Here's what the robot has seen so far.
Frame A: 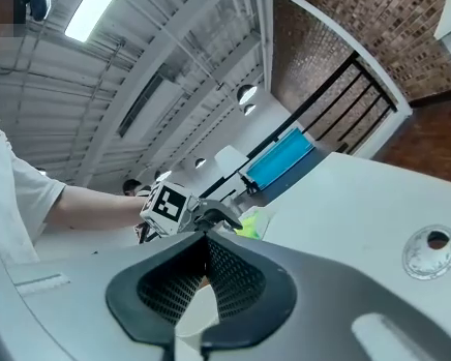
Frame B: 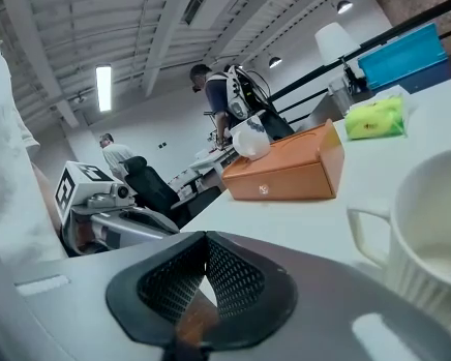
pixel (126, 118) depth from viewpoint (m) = 3.41
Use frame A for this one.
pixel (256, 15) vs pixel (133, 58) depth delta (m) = 0.56
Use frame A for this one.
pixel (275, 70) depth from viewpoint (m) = 3.82
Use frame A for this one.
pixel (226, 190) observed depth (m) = 4.88
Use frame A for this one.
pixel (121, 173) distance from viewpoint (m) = 4.34
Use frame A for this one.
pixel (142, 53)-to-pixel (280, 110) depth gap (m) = 2.97
